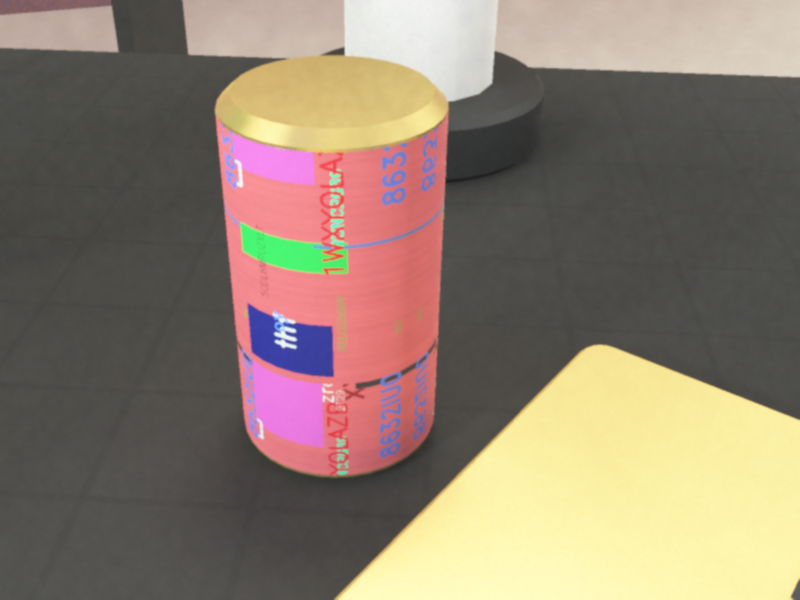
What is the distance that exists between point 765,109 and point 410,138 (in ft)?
1.378

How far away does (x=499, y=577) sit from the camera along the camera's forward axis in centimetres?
25.8

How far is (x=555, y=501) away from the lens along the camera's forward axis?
0.283m

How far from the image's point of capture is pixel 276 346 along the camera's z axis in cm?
27.8

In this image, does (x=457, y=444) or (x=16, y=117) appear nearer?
(x=457, y=444)

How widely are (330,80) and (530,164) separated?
26.2 centimetres

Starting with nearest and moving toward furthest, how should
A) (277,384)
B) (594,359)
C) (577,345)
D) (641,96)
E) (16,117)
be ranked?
(277,384)
(594,359)
(577,345)
(16,117)
(641,96)

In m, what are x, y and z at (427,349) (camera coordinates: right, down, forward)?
(0.009, 0.016, 0.295)

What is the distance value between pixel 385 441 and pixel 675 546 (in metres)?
0.093

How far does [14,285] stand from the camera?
1.318 feet

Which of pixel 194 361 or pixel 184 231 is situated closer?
pixel 194 361

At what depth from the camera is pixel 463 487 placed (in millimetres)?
287

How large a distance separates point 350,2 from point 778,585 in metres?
0.356

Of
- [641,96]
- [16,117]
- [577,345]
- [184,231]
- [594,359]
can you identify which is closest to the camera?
[594,359]

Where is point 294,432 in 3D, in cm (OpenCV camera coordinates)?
(-3.3, 4.2, 29.4)

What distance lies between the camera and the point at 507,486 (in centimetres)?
28.8

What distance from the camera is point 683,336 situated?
378mm

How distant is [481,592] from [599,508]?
49mm

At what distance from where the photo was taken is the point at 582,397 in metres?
0.325

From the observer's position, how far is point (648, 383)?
332 mm

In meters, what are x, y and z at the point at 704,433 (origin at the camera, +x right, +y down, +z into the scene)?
(0.101, 0.044, 0.310)

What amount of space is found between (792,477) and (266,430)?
0.167 metres

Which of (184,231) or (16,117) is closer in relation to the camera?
(184,231)
